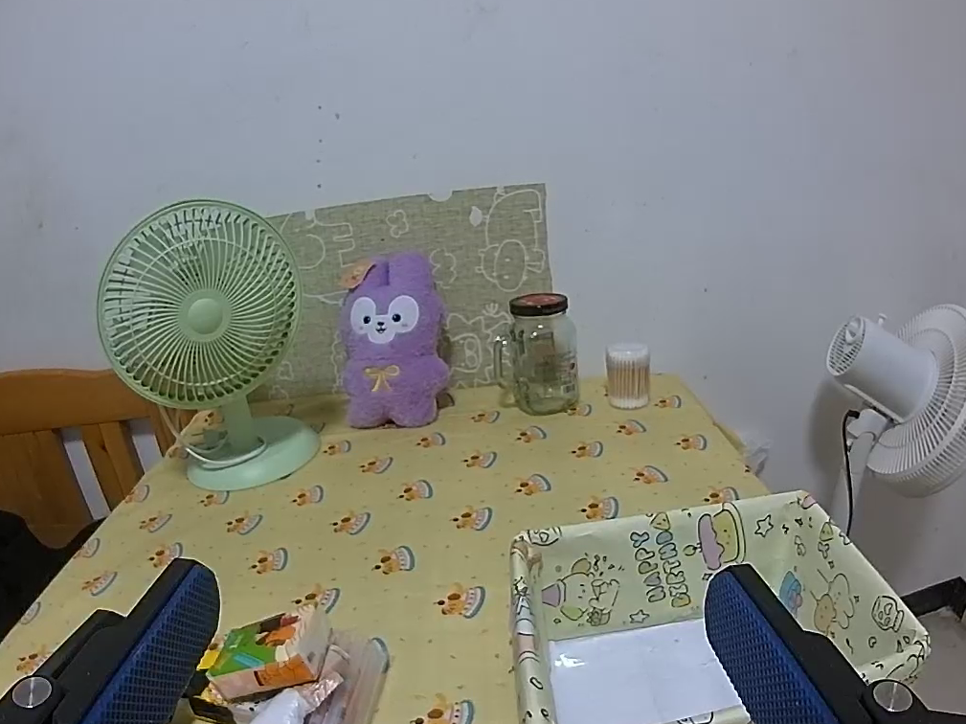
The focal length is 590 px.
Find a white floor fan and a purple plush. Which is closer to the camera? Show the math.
White floor fan: pixel (931, 382), depth ≈ 62.7 cm
Purple plush: pixel (393, 313), depth ≈ 73.8 cm
Depths: 62.7 < 73.8
Closer to the camera: white floor fan
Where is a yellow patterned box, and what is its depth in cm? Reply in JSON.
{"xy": [590, 685], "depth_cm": 32.2}
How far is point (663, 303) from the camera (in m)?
0.809
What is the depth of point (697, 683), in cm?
31.2
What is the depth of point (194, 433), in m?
0.806
